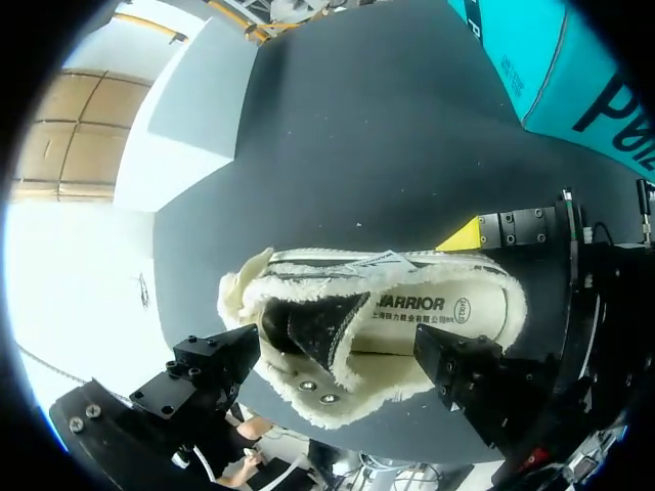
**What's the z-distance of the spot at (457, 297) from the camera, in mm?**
It's about 123 millimetres away.

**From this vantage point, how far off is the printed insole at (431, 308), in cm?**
Roughly 13.2 centimetres.

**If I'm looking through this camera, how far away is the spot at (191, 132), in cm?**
Somewhere near 19.5 centimetres.

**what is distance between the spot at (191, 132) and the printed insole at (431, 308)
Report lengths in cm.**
Around 31.4 centimetres, point to point.

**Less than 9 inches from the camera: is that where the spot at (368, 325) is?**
yes

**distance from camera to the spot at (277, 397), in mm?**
That's 236 millimetres.

